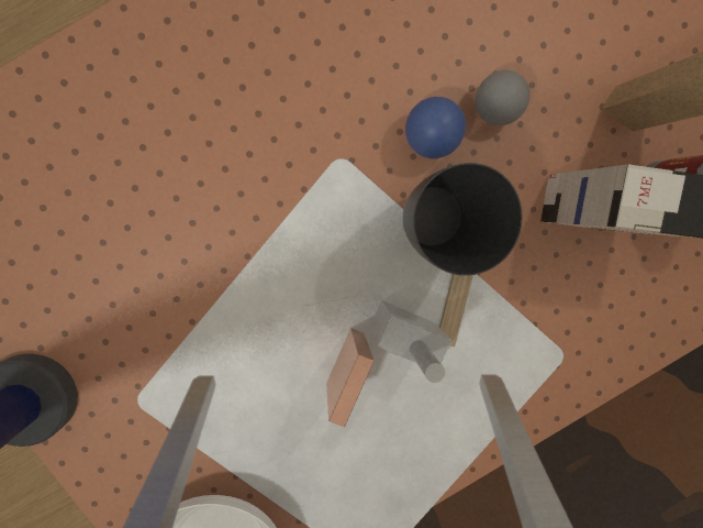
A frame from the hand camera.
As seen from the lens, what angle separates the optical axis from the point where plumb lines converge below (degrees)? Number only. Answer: 9
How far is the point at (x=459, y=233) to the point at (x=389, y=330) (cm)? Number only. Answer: 13
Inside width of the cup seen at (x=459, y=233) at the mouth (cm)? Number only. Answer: 9
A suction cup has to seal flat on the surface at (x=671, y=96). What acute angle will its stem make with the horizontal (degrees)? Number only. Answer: 0
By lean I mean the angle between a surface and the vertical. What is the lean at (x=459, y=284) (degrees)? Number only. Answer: 90
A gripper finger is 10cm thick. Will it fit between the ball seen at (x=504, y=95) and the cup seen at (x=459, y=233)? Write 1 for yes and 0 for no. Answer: 0
